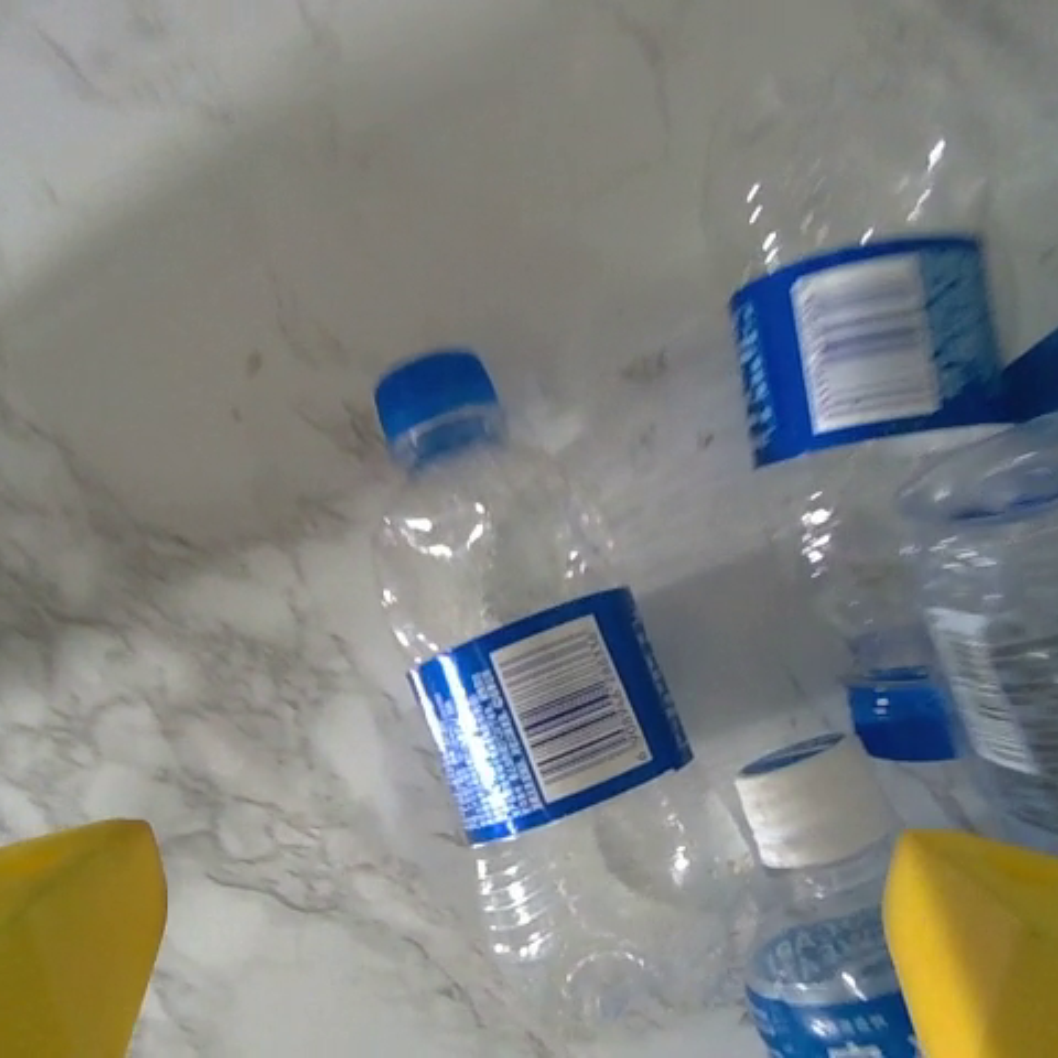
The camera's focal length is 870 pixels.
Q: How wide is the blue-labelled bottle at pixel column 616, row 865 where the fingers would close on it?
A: My estimate is 5.2 cm.
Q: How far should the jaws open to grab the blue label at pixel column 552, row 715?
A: 5.2 cm
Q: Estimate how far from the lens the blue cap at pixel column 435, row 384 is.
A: The depth is 21.2 cm.
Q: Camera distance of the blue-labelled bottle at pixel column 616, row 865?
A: The blue-labelled bottle at pixel column 616, row 865 sits about 19.7 cm away.
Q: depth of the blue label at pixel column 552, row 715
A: The camera is 18.0 cm from the blue label at pixel column 552, row 715.
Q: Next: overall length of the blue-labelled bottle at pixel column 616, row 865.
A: That's around 18.0 cm.
